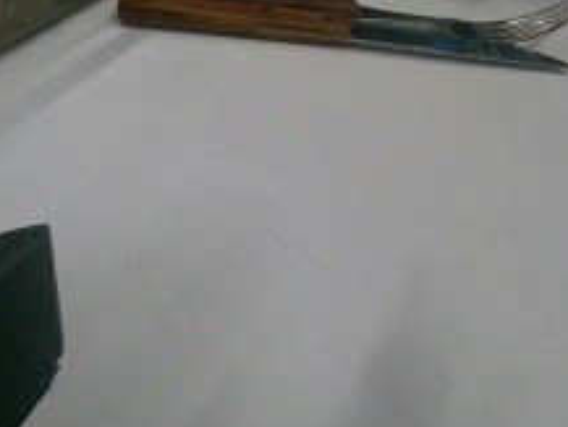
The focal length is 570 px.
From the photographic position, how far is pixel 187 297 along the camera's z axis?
0.518 ft

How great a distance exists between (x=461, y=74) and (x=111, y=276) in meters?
0.176

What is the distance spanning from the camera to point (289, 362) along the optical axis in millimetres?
150

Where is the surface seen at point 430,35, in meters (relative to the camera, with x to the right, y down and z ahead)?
(0.067, -0.081, 0.258)

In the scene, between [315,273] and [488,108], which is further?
[488,108]

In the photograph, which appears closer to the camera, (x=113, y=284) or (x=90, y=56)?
(x=113, y=284)

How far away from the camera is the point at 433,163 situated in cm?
20.9

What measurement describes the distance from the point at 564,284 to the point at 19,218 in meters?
0.169

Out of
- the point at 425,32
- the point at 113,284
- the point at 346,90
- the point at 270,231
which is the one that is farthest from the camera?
the point at 425,32

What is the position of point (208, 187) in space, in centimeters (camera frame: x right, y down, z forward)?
(-2.5, -0.9, 18.5)

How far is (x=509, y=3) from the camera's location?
0.996 feet

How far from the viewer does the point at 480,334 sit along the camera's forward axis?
165 mm

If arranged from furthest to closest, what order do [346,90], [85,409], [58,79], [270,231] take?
[346,90] > [58,79] > [270,231] > [85,409]

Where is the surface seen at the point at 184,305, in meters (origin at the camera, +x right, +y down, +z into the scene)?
(-0.027, 0.025, 0.156)

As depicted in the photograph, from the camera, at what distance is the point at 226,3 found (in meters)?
0.242

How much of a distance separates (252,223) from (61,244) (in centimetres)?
5.7

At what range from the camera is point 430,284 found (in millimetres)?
174

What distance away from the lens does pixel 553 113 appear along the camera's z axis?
0.792 feet

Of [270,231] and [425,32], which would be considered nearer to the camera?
[270,231]

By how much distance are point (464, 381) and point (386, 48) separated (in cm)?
15.7

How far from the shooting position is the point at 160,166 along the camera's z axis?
18.9 cm

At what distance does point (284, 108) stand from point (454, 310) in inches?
3.87

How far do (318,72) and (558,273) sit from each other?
0.120 metres
